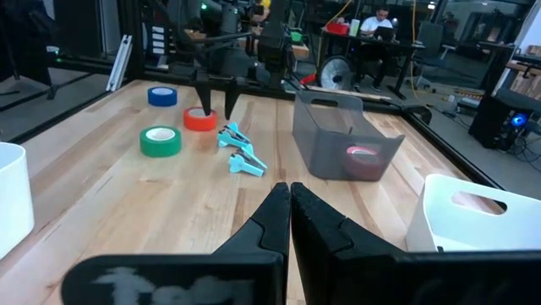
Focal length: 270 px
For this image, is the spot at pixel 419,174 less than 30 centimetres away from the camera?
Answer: No.
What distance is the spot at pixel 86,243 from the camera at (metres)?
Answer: Approximately 0.264 metres.
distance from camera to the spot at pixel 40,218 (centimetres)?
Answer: Approximately 28.3 centimetres.
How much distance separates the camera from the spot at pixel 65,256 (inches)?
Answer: Approximately 9.8 inches.
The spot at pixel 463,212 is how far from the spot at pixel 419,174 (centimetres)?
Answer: Approximately 16.5 centimetres.
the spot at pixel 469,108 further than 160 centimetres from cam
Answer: Yes.
